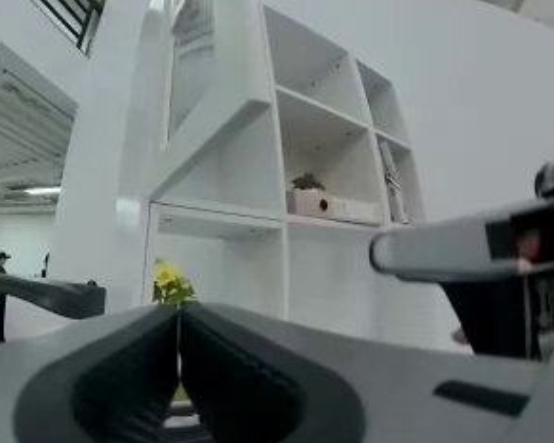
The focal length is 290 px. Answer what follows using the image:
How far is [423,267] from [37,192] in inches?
205.84

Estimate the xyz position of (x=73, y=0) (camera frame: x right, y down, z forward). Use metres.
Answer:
(-1.644, -1.928, 1.598)

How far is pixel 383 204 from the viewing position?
86.6cm

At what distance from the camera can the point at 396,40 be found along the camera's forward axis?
4.521ft

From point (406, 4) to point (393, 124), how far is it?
3.323 feet

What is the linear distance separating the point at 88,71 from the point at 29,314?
192.6 centimetres

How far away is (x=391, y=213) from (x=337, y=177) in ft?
0.66

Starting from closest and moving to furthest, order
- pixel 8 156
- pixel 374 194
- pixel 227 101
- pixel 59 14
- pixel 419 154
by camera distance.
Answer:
1. pixel 227 101
2. pixel 374 194
3. pixel 419 154
4. pixel 59 14
5. pixel 8 156

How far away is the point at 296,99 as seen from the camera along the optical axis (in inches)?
28.36

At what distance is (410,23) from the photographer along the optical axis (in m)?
1.42

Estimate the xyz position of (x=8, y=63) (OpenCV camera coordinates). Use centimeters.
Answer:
(-158.4, -94.9, 106.5)

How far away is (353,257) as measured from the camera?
4.033ft

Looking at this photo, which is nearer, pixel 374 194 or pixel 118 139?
pixel 374 194

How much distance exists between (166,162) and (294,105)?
19.94 inches

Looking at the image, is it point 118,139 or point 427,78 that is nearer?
point 427,78

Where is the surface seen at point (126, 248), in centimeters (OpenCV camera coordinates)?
(-24.6, 5.2, 44.1)

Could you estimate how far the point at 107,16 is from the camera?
1851mm

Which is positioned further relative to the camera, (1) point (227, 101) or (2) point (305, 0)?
(2) point (305, 0)

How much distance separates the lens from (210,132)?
0.748 feet

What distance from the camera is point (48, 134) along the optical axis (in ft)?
7.54

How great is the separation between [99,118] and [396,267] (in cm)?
199.9

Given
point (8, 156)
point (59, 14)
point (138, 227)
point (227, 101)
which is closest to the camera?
point (227, 101)

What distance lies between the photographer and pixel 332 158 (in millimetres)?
1006
